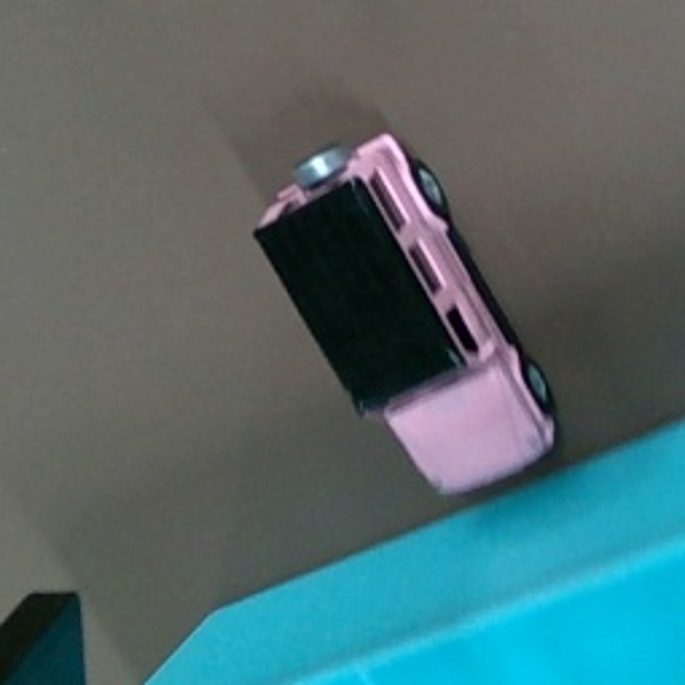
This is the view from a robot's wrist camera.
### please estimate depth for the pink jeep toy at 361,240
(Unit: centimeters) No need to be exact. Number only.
33

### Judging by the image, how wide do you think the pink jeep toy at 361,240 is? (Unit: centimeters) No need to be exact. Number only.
6

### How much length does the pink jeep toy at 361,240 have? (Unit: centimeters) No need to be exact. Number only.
13

